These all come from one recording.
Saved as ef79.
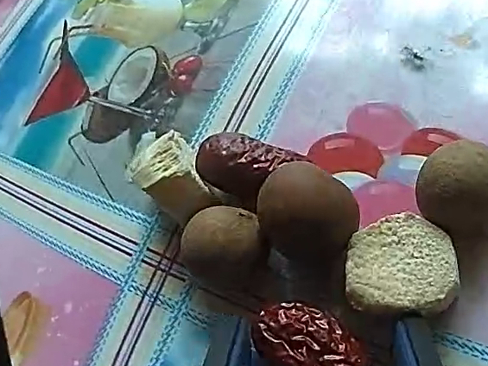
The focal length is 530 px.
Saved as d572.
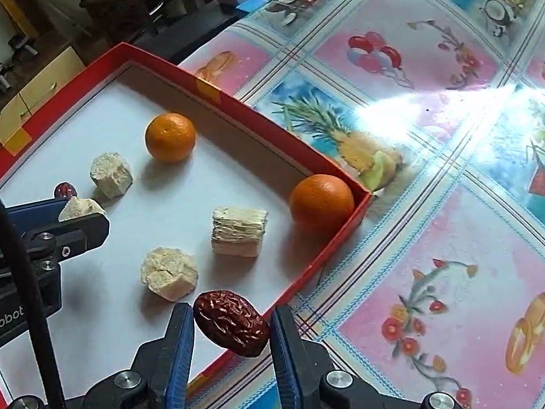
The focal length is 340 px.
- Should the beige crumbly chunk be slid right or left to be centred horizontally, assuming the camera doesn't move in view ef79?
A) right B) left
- B
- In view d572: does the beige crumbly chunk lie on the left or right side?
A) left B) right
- A
